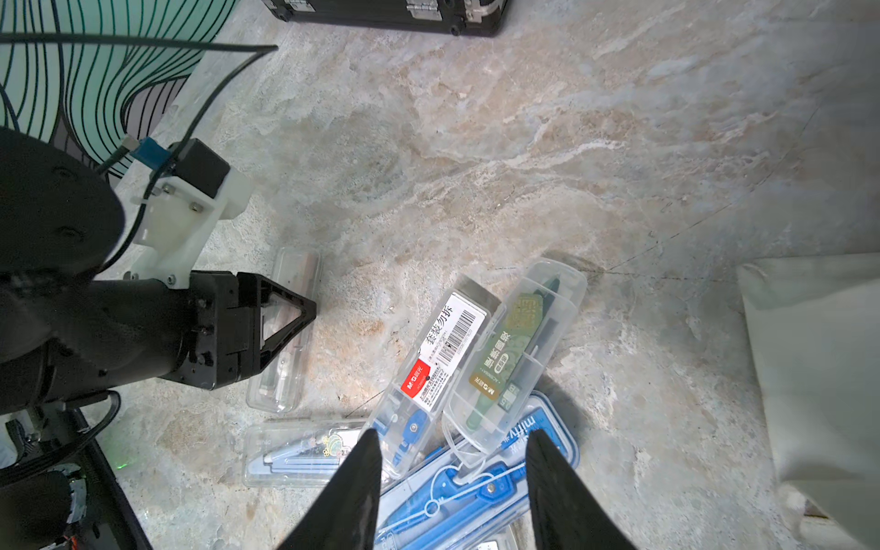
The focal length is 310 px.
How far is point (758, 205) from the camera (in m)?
0.211
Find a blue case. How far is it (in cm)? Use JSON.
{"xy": [438, 510], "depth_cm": 20.4}
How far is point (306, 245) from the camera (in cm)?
30.3
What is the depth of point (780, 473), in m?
0.177
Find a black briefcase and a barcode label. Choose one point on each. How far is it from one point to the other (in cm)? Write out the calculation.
Black briefcase: pixel (459, 24), depth ≈ 28.8 cm
Barcode label: pixel (450, 337), depth ≈ 22.9 cm
Offset across the image ≈ 26.1 cm
Depth offset = 28.8 - 22.9 = 5.9 cm
Distance = √(offset across the image² + depth offset²) = √(26.1² + 5.9²) = 26.8 cm
